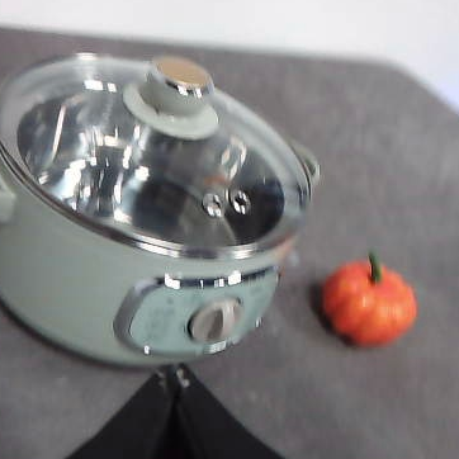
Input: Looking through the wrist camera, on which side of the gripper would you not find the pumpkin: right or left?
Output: left
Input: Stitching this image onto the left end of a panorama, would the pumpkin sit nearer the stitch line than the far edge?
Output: yes
